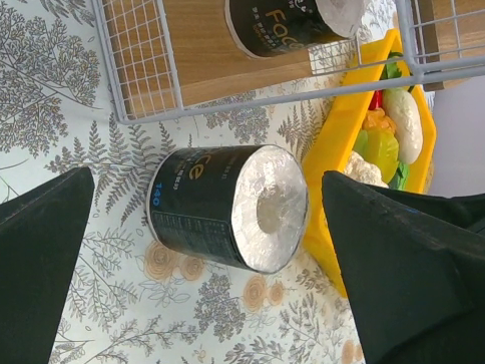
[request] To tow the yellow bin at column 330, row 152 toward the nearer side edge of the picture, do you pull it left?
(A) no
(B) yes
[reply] A
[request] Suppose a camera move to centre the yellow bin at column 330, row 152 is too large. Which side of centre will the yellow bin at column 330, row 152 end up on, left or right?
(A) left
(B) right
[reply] A
